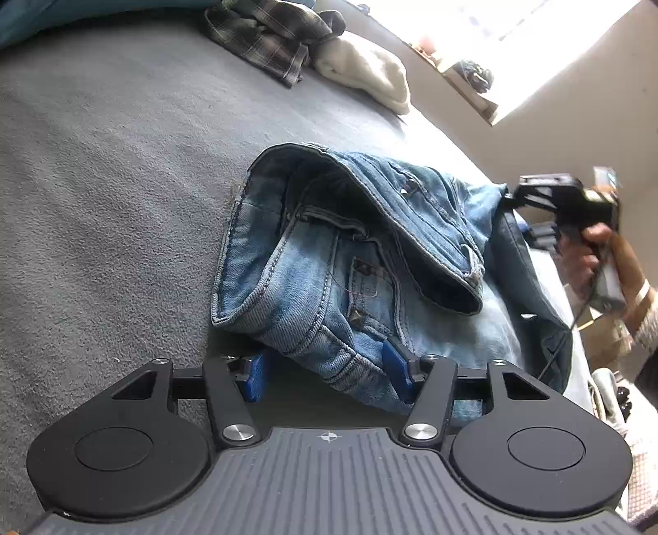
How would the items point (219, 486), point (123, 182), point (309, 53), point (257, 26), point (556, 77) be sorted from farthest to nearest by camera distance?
point (556, 77), point (309, 53), point (257, 26), point (123, 182), point (219, 486)

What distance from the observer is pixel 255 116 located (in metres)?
0.251

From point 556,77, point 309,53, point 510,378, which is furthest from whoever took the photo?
point 556,77

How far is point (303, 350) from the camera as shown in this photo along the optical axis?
12.3 centimetres

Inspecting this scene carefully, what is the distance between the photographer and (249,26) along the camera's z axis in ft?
1.009

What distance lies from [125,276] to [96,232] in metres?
0.028

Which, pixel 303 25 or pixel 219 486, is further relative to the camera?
pixel 303 25

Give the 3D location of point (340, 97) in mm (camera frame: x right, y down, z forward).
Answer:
(15, -273, 432)

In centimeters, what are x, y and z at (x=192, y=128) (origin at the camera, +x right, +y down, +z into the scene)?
(-10.2, -10.4, 19.1)

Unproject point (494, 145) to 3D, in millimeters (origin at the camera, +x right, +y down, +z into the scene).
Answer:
(897, -680, 1408)

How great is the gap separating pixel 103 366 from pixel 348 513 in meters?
0.110

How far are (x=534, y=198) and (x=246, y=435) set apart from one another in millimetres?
369

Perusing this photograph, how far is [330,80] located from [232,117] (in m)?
0.323

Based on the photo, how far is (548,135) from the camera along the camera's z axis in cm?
127.2

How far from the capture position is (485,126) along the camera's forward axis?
1.352 m

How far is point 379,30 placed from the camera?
42.43 inches

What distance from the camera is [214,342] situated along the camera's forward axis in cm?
13.2

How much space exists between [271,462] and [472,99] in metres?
1.793

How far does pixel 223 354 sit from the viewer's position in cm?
13.3

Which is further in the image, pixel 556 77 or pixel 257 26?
pixel 556 77

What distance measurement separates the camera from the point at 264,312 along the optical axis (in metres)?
0.119

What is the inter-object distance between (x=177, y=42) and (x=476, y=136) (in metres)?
1.563

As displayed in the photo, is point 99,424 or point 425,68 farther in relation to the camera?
point 425,68
